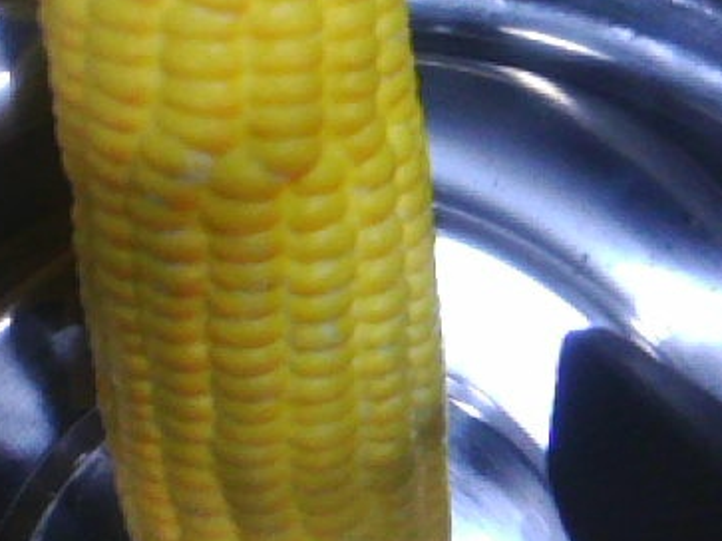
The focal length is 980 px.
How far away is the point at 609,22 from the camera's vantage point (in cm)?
15.6

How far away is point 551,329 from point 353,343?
88 millimetres

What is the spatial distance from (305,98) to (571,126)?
0.08 meters

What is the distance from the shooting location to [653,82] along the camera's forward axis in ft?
0.52

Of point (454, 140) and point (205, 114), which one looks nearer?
point (205, 114)

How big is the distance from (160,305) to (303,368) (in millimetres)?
18

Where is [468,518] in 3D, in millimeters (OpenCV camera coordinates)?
(19, 45, 194)

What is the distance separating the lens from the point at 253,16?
0.315ft

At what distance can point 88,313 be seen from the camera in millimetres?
122

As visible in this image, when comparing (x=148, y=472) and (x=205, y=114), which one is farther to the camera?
(x=148, y=472)

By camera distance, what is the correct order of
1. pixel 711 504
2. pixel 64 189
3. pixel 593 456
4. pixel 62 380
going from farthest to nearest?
pixel 62 380 → pixel 64 189 → pixel 593 456 → pixel 711 504

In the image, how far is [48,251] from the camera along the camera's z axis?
0.17 meters

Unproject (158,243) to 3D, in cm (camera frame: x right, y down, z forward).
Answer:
(-2.2, -0.3, 10.7)

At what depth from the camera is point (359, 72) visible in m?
0.10

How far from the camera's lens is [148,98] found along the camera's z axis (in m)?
0.10

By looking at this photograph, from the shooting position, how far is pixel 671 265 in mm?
188

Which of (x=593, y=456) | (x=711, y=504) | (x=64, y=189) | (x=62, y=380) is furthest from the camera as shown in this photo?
(x=62, y=380)

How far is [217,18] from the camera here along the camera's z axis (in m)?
0.10

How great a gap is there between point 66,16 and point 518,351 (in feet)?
0.40

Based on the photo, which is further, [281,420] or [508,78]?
[508,78]

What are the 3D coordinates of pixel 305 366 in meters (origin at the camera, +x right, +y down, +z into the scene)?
(-0.006, 0.011, 0.114)

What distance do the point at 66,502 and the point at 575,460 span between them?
101mm

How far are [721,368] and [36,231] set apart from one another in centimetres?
12.3
